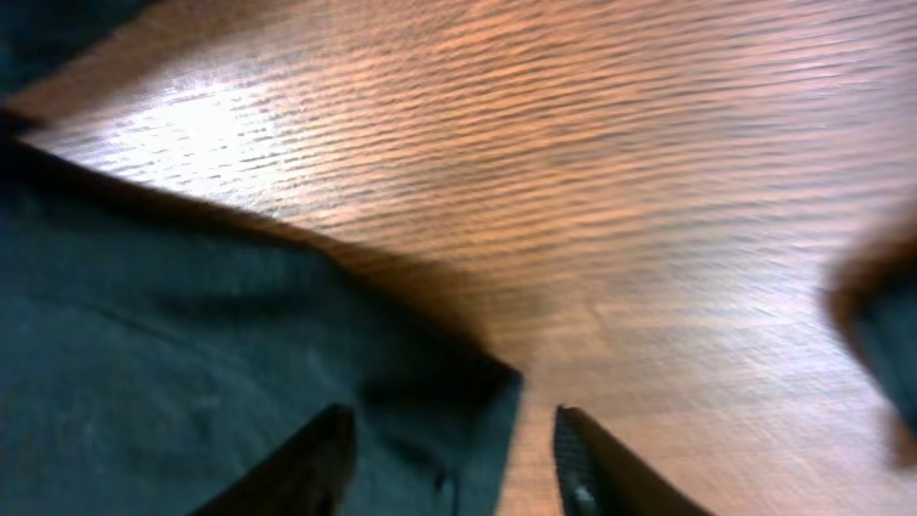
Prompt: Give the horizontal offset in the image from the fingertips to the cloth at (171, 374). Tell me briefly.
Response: Probably 3.2 inches to the left.

